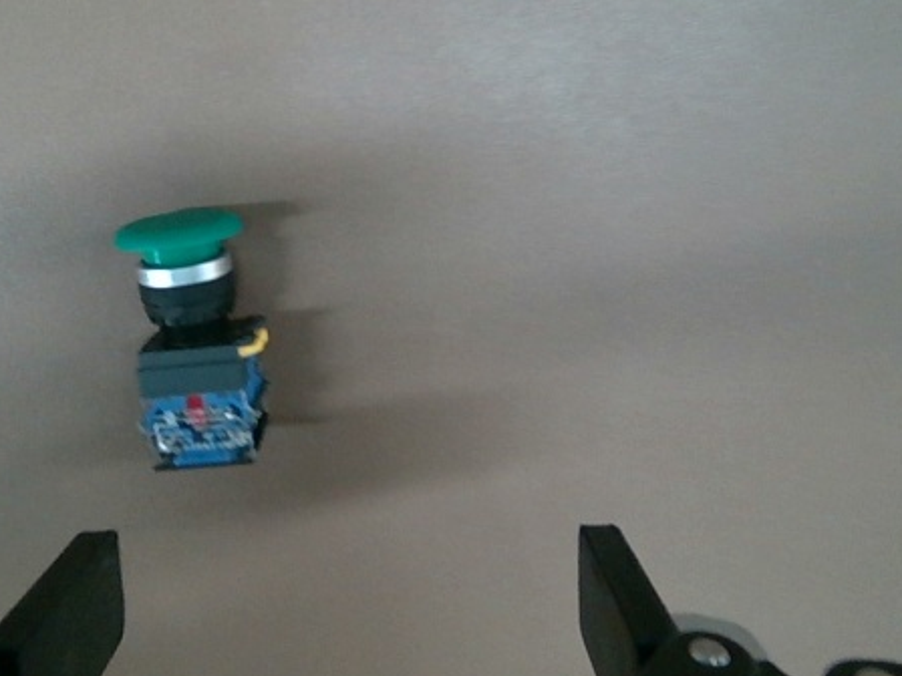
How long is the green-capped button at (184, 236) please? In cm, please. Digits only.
4
